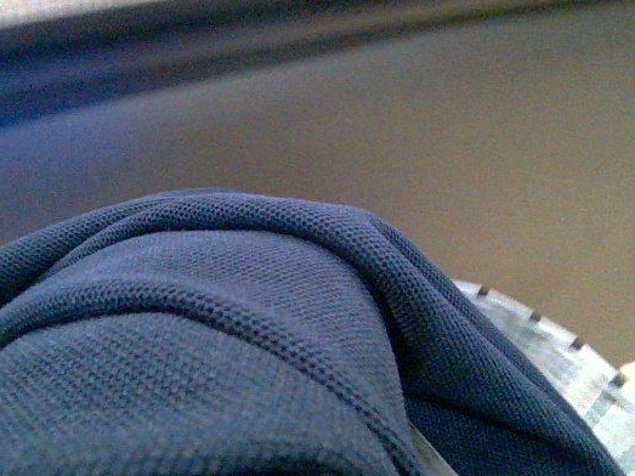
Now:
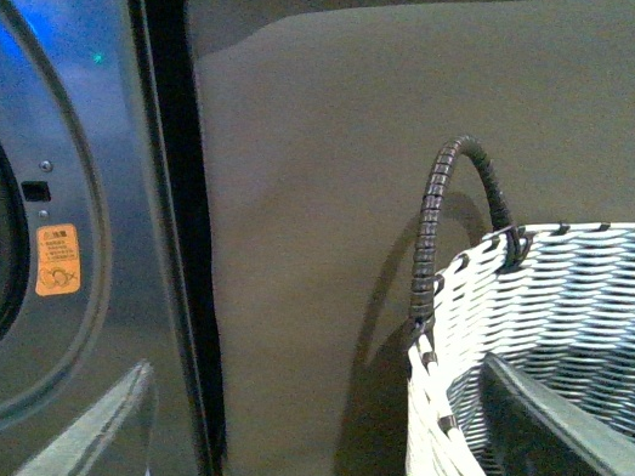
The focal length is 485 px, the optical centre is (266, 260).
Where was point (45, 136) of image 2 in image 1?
out of view
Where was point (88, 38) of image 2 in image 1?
out of view
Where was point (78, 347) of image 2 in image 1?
out of view
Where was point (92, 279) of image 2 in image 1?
out of view
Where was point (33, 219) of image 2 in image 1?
out of view
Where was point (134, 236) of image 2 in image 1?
out of view
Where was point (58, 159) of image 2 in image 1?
out of view
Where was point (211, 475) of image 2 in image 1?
out of view
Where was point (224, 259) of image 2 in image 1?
out of view
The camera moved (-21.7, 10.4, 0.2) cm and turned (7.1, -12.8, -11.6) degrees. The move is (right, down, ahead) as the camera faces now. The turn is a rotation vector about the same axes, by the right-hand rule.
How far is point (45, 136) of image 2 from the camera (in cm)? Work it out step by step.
In image 1: out of view, so can't triangulate
Estimated depth: about 32.0 cm
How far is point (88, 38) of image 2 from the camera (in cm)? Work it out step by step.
In image 1: out of view, so can't triangulate
Estimated depth: about 28.4 cm
